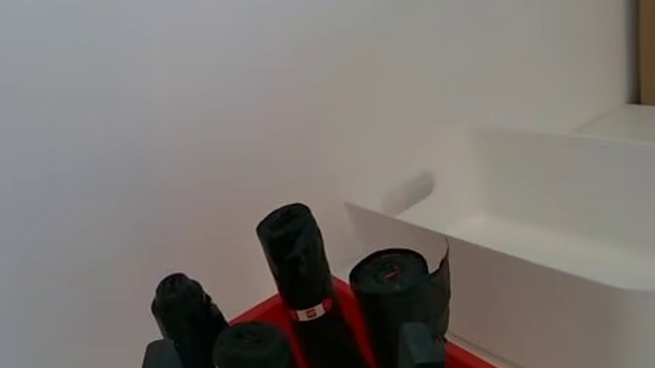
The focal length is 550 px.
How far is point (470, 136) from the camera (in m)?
0.602
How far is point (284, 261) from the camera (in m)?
0.393
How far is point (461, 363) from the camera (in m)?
0.356
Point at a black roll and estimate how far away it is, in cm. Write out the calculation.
Location: (288, 233)
Opposite edges: (287, 308), (333, 291)
Size in the image = sqrt((333 - 287)^2 + (308 - 291)^2) = 49 px
True size: about 3.7 cm
Distance = focal length * true size / size in the image = 550 * 3.7 / 49 = 41.5 cm
